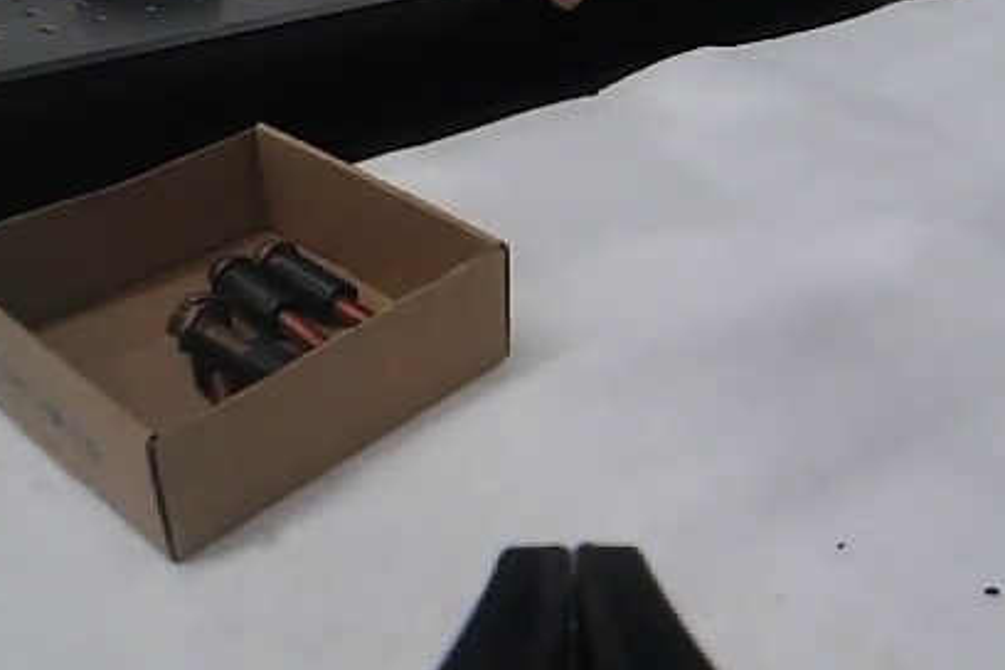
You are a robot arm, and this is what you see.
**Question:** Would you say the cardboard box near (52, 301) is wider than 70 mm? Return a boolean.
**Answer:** true

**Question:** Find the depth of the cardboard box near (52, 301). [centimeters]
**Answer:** 47

